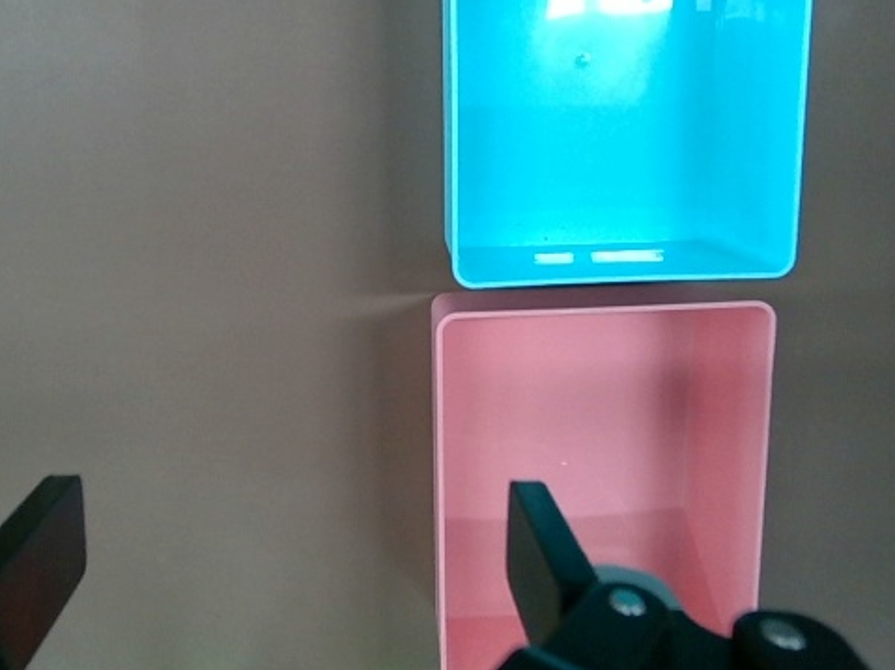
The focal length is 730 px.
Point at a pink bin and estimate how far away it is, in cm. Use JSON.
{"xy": [630, 407], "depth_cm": 61.5}
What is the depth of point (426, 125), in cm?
57.9
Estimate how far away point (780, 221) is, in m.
0.510
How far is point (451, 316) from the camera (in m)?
0.513
